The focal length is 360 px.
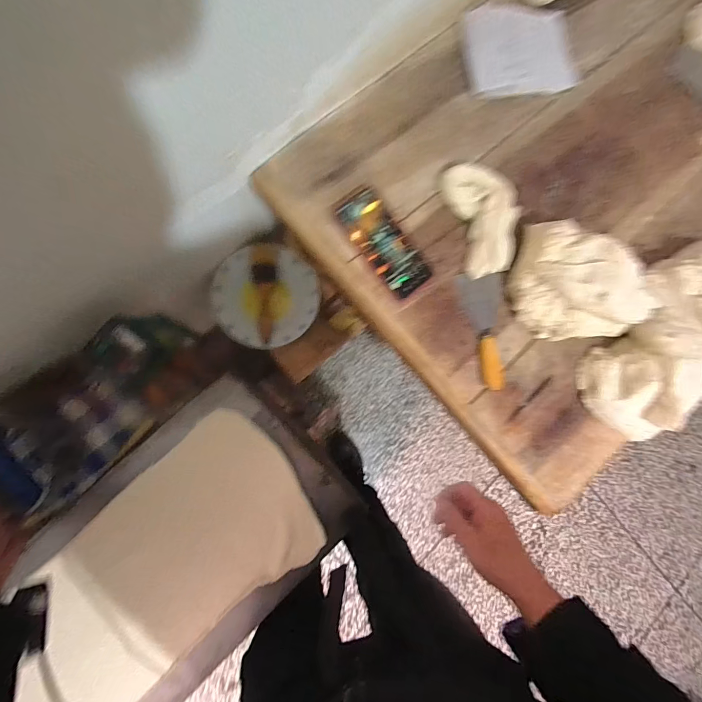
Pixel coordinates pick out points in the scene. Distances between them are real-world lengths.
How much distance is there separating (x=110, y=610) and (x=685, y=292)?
3.283ft

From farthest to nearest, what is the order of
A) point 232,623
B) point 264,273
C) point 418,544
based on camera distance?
1. point 418,544
2. point 264,273
3. point 232,623

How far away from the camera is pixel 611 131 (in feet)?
1.962

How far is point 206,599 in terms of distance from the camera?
1.824 feet

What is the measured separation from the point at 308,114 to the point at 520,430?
55.1cm

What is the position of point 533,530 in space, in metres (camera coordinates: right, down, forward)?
(0.695, 0.686, 1.358)

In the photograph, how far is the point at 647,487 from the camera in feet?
4.790

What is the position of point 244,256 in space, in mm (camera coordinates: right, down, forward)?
(-213, -189, 713)

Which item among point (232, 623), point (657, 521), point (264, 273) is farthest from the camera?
point (657, 521)

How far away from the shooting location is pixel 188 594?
55.2 centimetres

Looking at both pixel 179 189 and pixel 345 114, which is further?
pixel 345 114

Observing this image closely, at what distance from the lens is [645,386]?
530mm

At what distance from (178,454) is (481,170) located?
0.626 meters

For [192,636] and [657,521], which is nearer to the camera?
[192,636]

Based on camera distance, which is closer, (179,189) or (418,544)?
(179,189)

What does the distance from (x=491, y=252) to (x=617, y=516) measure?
1477 mm

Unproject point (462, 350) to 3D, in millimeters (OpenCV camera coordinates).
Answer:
(170, 0, 545)

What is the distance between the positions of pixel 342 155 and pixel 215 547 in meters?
0.634

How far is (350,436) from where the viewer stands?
4.075 ft

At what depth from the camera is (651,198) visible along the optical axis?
2.031ft

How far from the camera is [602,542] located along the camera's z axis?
4.611ft

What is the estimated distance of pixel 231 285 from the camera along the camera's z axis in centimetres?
70.7

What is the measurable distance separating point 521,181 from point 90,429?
0.786 m
